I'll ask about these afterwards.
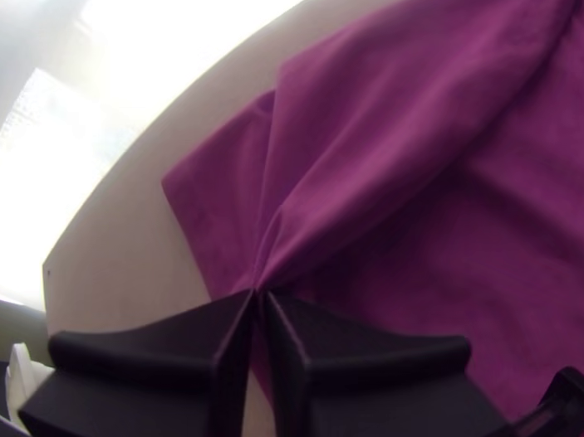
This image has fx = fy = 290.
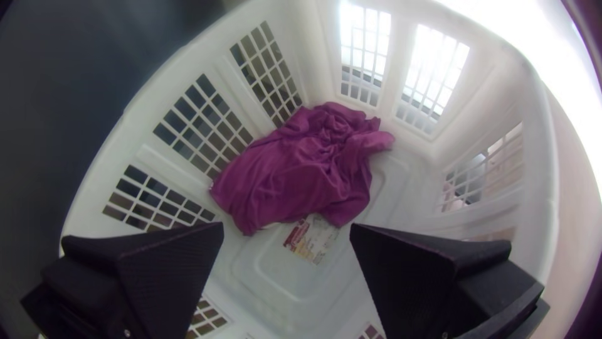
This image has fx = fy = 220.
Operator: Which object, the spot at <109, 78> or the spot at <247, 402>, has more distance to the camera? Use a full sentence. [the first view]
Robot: Comparing the spot at <247, 402> and the spot at <109, 78>, the more distant object is the spot at <109, 78>.
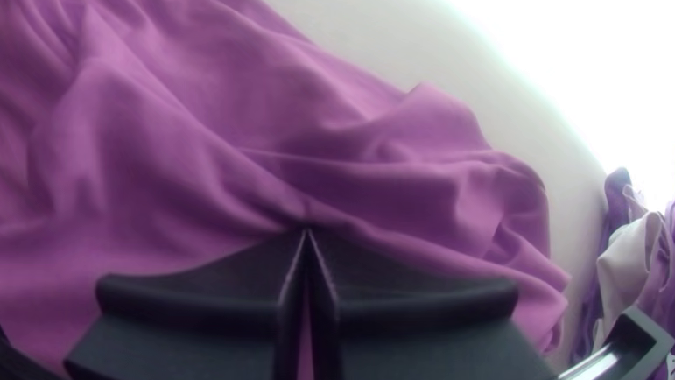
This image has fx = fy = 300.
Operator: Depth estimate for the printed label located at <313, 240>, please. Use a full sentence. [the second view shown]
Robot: Along the camera's viewing axis, the printed label located at <313, 240> is 30.9 cm out.
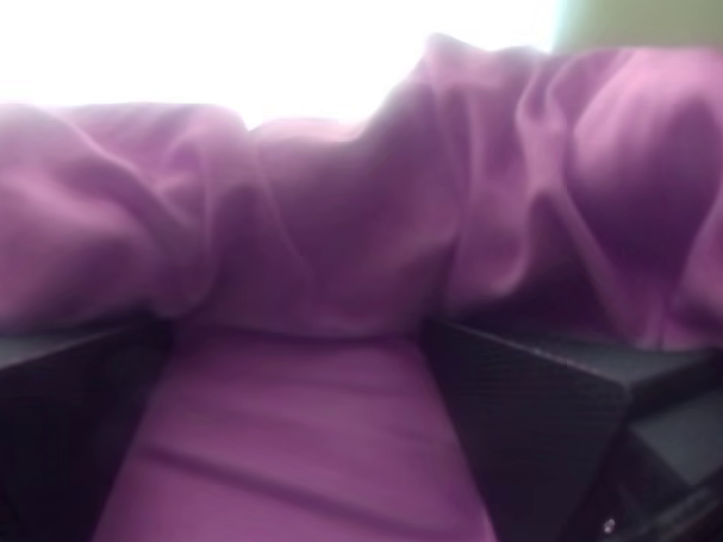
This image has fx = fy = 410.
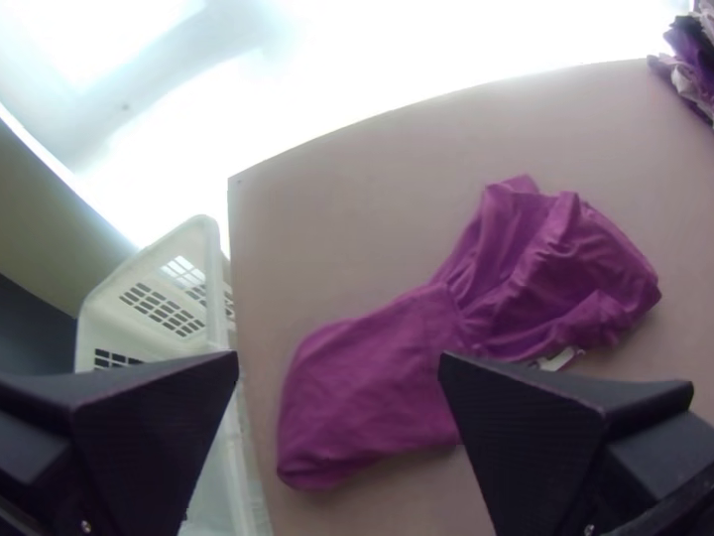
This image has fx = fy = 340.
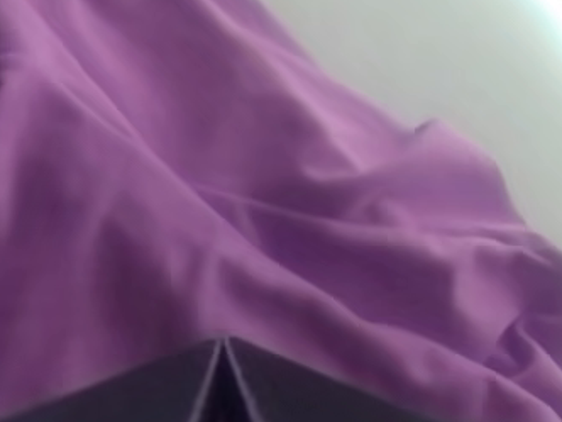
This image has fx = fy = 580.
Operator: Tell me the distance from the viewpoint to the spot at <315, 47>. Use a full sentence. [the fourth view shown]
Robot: Measured from the camera, the spot at <315, 47> is 36.3 cm away.
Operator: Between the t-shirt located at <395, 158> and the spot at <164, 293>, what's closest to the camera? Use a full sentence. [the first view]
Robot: Between the t-shirt located at <395, 158> and the spot at <164, 293>, the one closer to the camera is the t-shirt located at <395, 158>.
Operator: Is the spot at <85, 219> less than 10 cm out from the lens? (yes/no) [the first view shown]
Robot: No
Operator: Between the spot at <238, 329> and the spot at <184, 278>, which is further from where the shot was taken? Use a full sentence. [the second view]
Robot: Between the spot at <184, 278> and the spot at <238, 329>, the greater distance from the camera belongs to the spot at <238, 329>.
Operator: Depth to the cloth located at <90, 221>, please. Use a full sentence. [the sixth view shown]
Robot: In camera coordinates, the cloth located at <90, 221> has a depth of 14.3 cm.
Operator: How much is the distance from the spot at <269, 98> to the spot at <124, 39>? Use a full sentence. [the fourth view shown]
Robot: Going straight from the spot at <269, 98> to the spot at <124, 39> covers 16.1 cm.
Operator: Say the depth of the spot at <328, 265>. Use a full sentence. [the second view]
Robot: From where the picture was taken, the spot at <328, 265> is about 29.2 cm away.
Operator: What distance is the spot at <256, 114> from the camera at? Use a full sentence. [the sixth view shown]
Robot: The spot at <256, 114> lies at roughly 17.2 cm from the camera.
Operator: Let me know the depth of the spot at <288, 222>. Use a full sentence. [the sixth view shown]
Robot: The photo places the spot at <288, 222> at a depth of 16.6 cm.
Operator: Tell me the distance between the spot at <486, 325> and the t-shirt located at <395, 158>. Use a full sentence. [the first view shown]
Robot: The distance of the spot at <486, 325> from the t-shirt located at <395, 158> is about 7.9 cm.
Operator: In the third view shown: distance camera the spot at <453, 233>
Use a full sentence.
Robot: The camera sees the spot at <453, 233> at a depth of 10.3 cm.
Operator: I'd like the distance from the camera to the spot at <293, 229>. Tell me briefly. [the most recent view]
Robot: The depth of the spot at <293, 229> is 16.6 cm.
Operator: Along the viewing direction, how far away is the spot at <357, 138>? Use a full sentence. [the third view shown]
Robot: Seen from the camera, the spot at <357, 138> lies at a depth of 10.5 cm.
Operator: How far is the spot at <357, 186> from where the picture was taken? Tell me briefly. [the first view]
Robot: The spot at <357, 186> is at a depth of 11.2 cm.
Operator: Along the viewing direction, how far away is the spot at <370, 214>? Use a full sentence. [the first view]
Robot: The distance from the camera to the spot at <370, 214> is 11.4 cm.
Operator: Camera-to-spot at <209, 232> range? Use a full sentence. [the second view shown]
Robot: Along the camera's viewing axis, the spot at <209, 232> is 9.2 cm out.
